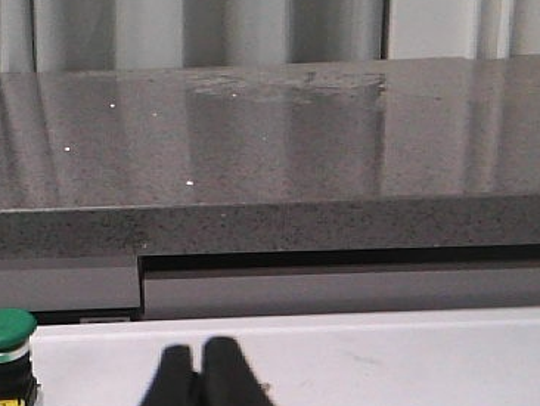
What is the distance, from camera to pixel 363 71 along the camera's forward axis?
1.048m

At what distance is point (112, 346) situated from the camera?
0.527 meters

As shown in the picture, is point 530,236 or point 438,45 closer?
point 530,236

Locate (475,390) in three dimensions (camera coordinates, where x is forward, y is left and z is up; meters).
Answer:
(0.489, -0.131, -0.121)

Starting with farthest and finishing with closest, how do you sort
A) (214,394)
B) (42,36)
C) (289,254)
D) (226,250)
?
(42,36) → (289,254) → (226,250) → (214,394)

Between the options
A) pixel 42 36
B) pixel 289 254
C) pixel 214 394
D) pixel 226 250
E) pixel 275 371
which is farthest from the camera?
pixel 42 36

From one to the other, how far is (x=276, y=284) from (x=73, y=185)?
7.05 inches

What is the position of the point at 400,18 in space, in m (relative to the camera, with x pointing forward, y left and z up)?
(1.120, -0.194, 0.277)

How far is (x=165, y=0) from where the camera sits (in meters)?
1.084

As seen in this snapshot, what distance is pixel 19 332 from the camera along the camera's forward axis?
393mm

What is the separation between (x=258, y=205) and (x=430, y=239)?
0.428 feet

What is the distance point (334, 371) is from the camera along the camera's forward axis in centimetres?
50.2

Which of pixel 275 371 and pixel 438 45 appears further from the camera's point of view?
pixel 438 45

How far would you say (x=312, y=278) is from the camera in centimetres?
57.0

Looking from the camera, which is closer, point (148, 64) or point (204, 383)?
point (204, 383)

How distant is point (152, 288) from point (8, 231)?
11.8 cm

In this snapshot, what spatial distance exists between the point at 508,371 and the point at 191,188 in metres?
0.258

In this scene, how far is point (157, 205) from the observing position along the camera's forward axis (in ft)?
1.722

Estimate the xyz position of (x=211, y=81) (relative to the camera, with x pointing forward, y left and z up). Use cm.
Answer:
(99.0, 8.0, 16.6)

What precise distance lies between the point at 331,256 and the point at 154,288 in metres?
0.140

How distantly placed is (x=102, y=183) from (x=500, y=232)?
1.000ft

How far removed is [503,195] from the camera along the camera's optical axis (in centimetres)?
55.0

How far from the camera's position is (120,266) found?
54.7 cm
